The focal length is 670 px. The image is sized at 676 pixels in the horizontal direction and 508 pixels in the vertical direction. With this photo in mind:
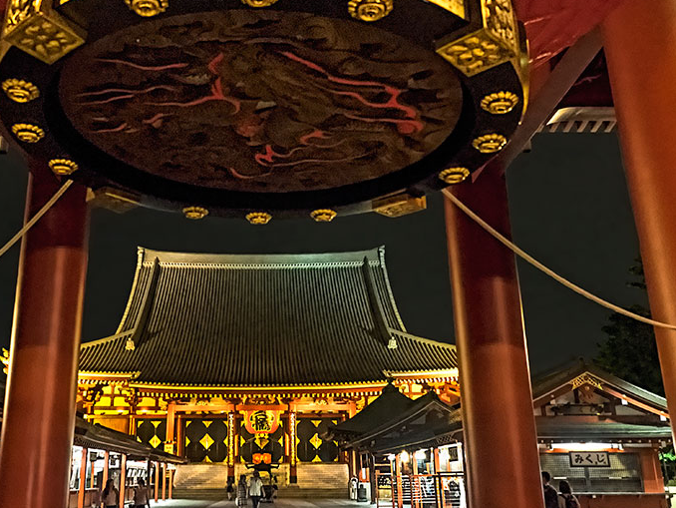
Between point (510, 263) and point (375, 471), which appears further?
point (375, 471)

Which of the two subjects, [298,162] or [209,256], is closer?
[298,162]

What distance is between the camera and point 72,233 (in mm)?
6221

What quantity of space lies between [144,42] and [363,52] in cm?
59

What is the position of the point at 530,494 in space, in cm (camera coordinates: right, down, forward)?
(163, 205, 601)

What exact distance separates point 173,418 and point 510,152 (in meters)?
27.3

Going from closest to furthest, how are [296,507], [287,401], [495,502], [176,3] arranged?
[176,3], [495,502], [296,507], [287,401]

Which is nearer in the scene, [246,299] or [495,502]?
[495,502]

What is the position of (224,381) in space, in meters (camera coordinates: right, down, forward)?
(-4.97, 5.55, 28.95)

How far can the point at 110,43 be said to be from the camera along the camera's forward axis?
1636mm

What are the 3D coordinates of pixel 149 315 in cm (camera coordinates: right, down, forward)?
(-948, 309, 3274)

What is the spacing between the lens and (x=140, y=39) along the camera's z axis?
66.2 inches

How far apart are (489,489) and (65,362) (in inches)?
155

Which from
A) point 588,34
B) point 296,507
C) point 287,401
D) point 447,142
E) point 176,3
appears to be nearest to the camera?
point 176,3

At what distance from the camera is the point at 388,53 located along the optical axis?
1.79 metres

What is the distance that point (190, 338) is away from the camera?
1264 inches

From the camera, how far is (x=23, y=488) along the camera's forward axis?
547 centimetres

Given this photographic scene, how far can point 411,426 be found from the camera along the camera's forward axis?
18484mm

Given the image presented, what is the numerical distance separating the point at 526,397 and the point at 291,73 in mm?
5122

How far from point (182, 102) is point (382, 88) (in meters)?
0.60

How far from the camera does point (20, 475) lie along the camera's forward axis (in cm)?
549

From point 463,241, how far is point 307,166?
4.45m

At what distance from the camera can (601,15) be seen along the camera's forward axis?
233 centimetres
